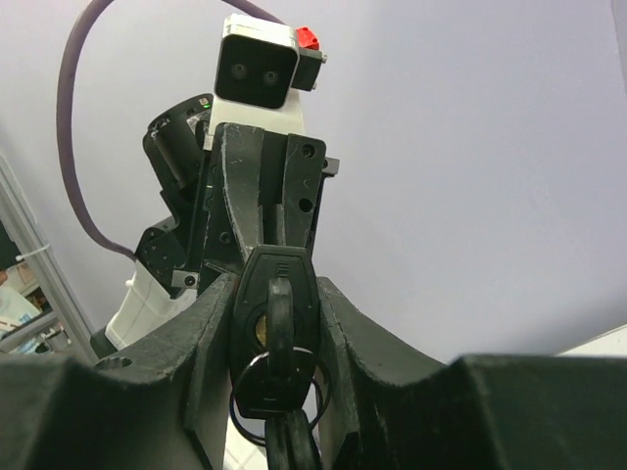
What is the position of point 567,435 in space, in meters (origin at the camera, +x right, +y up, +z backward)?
(0.018, -0.014, -0.032)

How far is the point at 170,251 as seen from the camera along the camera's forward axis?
344 millimetres

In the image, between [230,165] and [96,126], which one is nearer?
[230,165]

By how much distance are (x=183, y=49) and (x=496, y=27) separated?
49.6 cm

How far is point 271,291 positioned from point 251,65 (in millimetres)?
159

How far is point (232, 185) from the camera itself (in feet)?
0.66

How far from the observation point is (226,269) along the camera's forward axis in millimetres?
207

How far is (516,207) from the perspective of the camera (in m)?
0.79

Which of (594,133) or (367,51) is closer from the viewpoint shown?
(367,51)

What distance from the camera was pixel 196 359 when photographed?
8.4 cm

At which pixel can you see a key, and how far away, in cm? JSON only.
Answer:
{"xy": [281, 311], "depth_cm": 10.5}

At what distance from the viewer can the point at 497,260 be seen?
2.667ft

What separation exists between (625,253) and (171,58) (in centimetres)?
89.8

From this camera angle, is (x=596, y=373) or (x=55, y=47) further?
(x=55, y=47)

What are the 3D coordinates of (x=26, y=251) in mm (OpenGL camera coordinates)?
(-442, -25, -620)

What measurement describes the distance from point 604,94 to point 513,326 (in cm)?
44.6

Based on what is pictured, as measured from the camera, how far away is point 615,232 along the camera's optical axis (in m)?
0.84

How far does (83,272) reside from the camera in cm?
67.6
